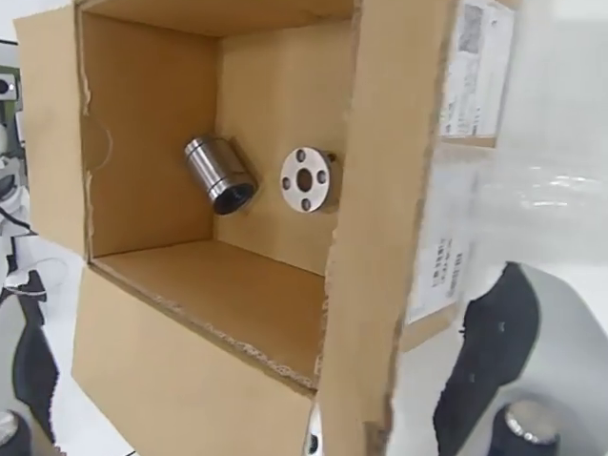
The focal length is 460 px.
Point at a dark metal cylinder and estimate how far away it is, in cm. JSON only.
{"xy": [217, 170], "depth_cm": 44.0}
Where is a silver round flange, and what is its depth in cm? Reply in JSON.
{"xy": [306, 177], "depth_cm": 40.4}
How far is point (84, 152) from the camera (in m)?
0.42
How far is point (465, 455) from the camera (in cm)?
7.3
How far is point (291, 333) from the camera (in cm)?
31.1
